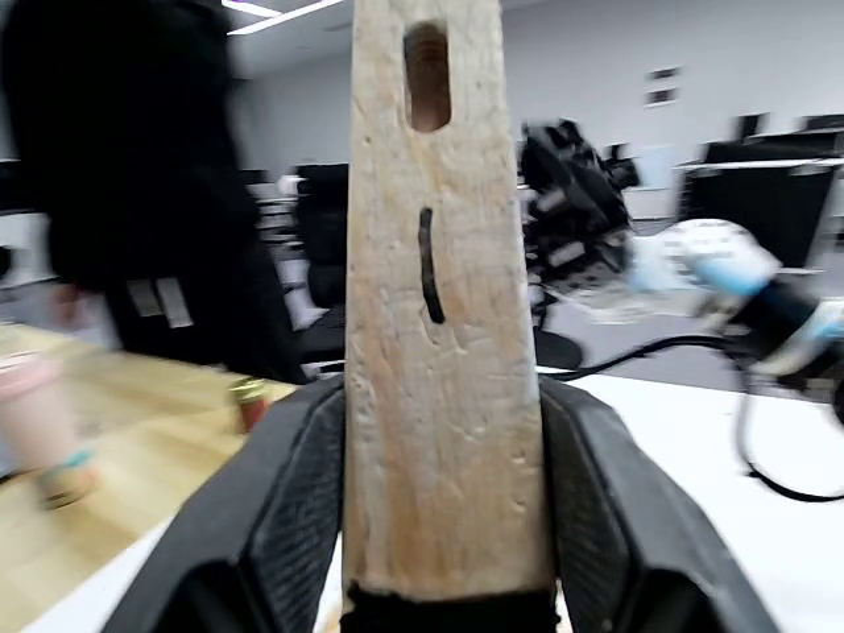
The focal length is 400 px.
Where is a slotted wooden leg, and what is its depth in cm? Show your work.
Location: (443, 265)
Edges: (347, 316), (529, 316)
Size in pixels = 529 - 347 = 182 px
Physical size: about 3.8 cm
Distance = focal length * physical size / size in pixels = 400 * 3.8 / 182 = 8.4 cm
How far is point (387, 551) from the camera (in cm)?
7.5
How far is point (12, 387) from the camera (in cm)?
44.3
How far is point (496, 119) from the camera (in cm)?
8.9
